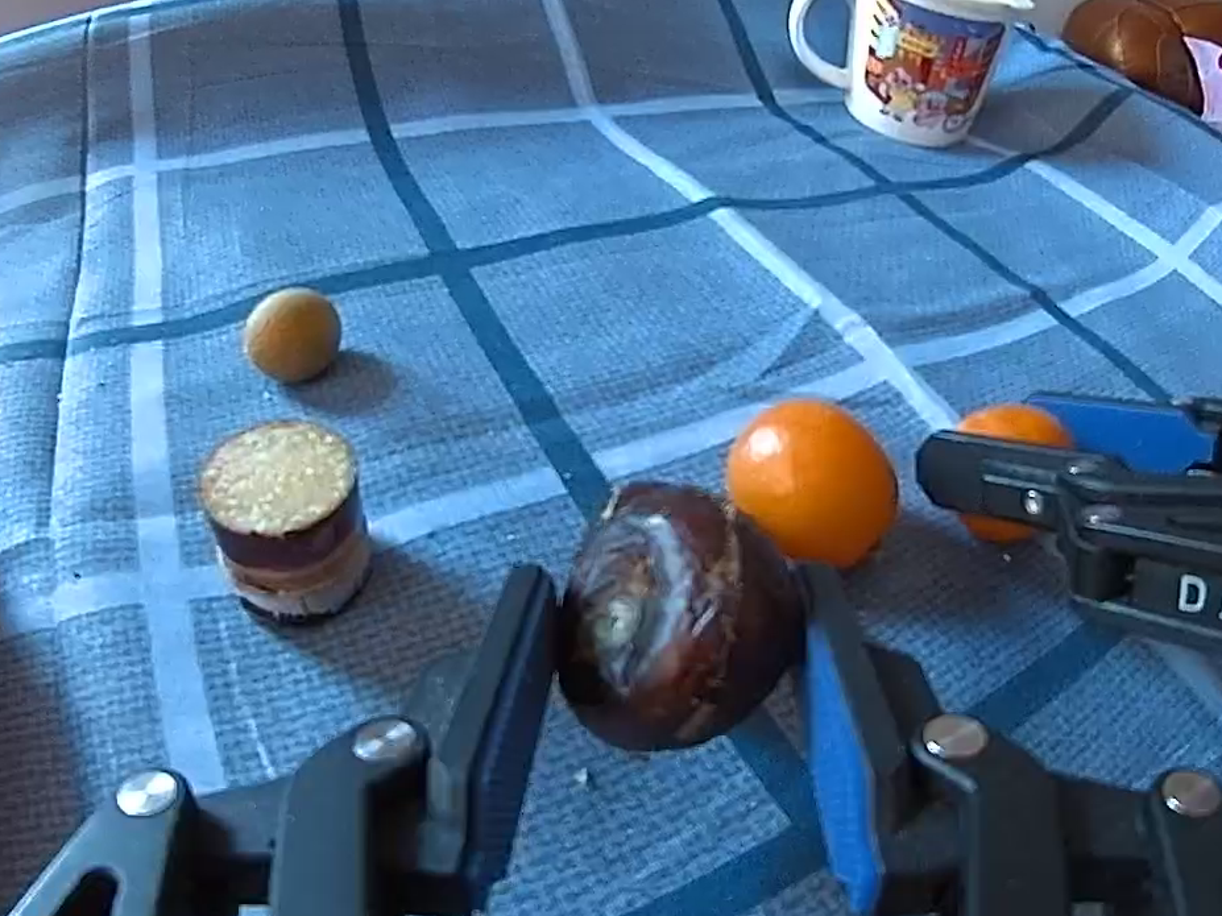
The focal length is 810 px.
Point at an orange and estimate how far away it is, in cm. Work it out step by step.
Position in the image: (812, 477)
Edge pixels: (751, 420), (879, 541)
Span in the image = sqrt((879 - 751)**2 + (541 - 420)**2) = 176 px
Actual span ~ 4.0 cm
Distance = focal length * actual span / span in the image = 810 * 4.0 / 176 = 18.4 cm
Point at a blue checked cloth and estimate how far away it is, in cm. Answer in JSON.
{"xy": [578, 203], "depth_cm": 30.2}
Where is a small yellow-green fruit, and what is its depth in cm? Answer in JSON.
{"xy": [293, 334], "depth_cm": 20.2}
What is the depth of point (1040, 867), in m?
0.057
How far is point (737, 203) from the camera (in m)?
0.316
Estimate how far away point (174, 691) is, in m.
0.133
